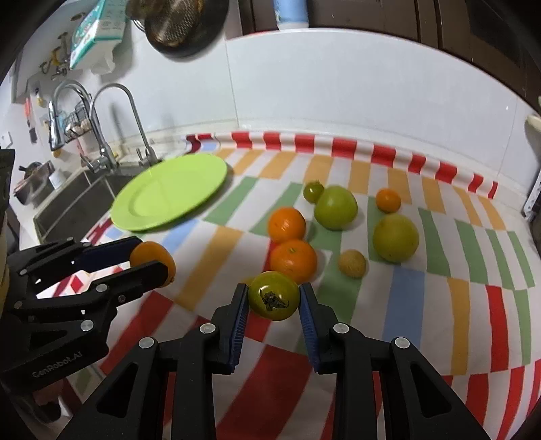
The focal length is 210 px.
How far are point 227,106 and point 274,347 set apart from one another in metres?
0.445

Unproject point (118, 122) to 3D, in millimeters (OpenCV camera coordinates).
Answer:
(-548, -392, 505)

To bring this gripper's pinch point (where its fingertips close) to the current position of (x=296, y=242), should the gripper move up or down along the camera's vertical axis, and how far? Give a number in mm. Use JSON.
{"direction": "up", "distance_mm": 28}

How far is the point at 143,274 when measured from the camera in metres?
0.108

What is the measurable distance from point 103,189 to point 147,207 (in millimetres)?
354

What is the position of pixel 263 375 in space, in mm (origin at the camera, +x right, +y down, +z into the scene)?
(-7, 110, 134)

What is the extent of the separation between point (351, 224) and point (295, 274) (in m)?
0.110

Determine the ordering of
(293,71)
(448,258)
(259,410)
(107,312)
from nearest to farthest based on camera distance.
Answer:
(107,312), (259,410), (448,258), (293,71)

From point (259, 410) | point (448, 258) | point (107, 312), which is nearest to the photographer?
point (107, 312)

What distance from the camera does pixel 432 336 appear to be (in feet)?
0.429

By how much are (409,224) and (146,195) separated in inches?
15.64

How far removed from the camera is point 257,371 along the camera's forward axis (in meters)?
0.137

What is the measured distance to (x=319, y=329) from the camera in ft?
0.251

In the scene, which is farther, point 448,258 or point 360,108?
point 360,108

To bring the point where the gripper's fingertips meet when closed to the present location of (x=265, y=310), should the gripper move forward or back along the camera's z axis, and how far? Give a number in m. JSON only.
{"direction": "back", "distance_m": 0.022}

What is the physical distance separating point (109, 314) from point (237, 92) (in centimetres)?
43.1

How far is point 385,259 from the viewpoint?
18.9 cm

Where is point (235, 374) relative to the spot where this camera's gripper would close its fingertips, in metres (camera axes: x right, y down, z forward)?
(-0.031, 0.075, 0.006)

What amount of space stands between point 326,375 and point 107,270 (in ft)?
0.940

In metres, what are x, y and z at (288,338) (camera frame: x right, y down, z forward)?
(0.013, 0.086, 0.154)

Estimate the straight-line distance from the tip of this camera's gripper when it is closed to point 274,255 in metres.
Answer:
0.060

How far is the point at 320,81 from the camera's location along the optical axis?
0.946 feet

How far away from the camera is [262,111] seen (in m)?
0.371

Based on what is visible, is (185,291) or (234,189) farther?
(234,189)

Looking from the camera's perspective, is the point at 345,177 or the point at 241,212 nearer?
the point at 241,212

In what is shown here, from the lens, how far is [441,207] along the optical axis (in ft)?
0.803

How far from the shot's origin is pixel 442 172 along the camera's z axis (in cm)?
28.1
